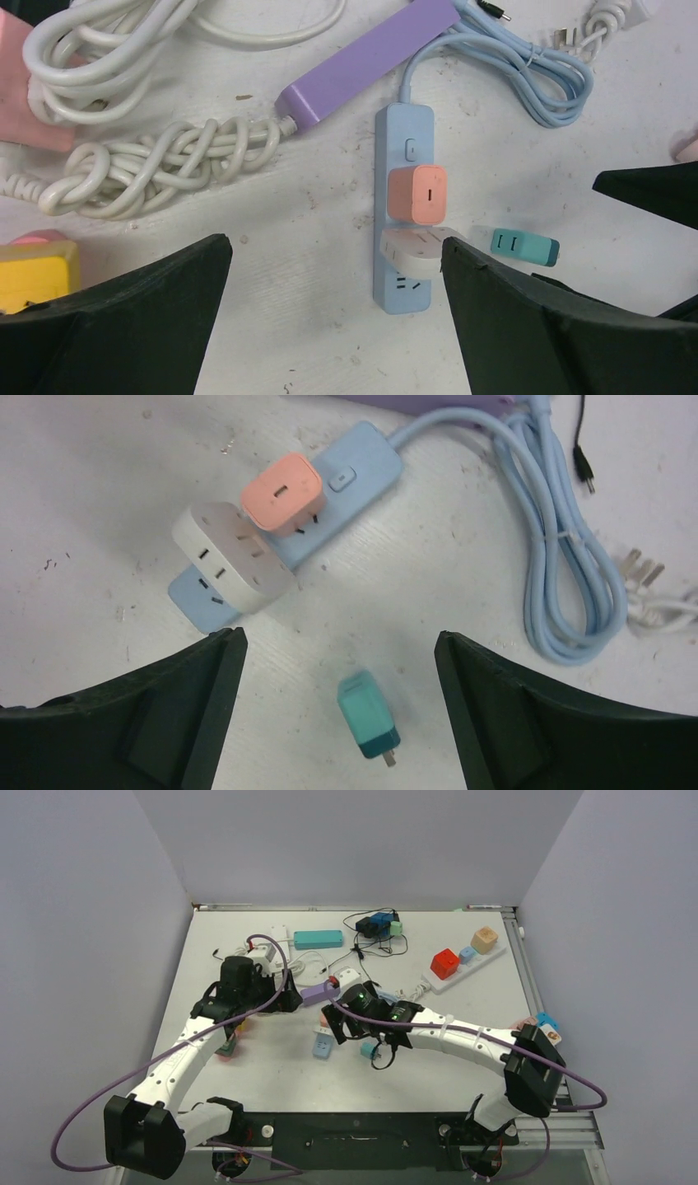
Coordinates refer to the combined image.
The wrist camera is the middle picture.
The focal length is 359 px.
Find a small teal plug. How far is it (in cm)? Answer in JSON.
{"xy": [367, 713], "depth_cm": 22.5}
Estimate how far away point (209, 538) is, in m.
0.17
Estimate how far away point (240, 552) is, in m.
0.19
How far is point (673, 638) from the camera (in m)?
0.27
